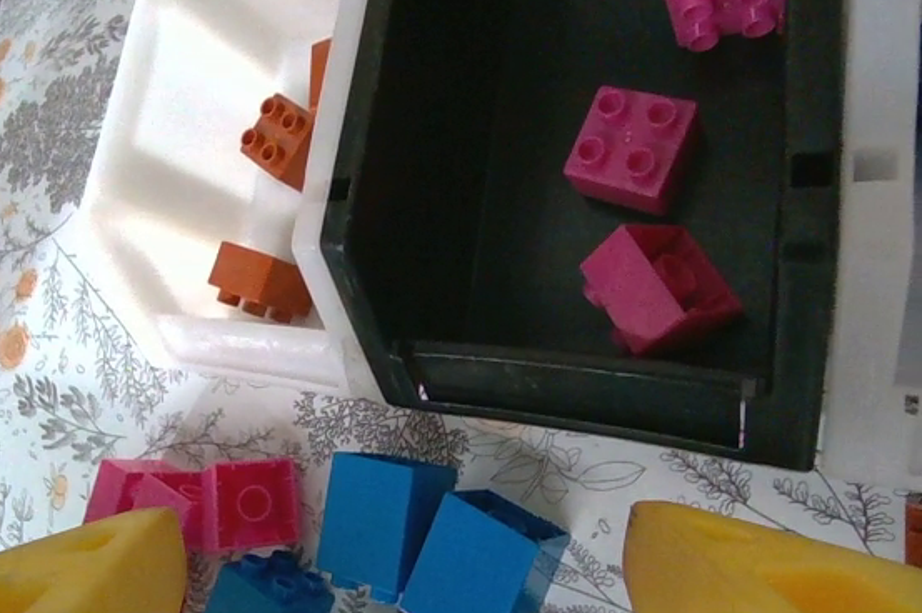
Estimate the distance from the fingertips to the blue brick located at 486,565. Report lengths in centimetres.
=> about 10.4cm
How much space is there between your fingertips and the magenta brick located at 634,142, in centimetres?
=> about 15.3cm
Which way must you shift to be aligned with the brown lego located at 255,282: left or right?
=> left
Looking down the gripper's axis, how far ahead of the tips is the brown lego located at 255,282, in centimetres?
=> about 16.3cm
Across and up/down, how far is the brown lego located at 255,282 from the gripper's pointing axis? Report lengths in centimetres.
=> 5.5cm left, then 3.3cm down
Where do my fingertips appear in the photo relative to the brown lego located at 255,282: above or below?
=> below
